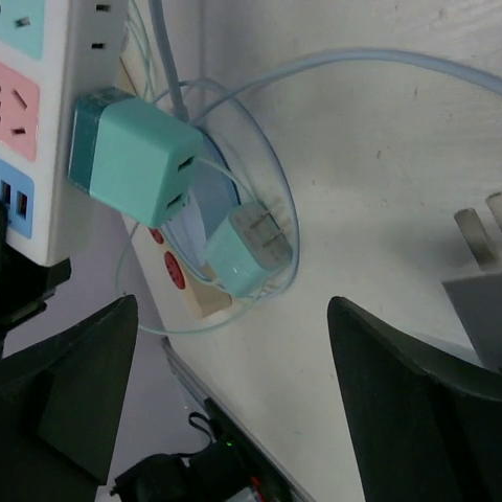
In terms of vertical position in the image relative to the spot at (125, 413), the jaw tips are further up.
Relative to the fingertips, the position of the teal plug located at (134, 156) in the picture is higher.
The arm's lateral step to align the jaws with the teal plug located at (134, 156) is 0.035 m left.
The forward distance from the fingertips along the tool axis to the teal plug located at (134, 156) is 0.040 m.
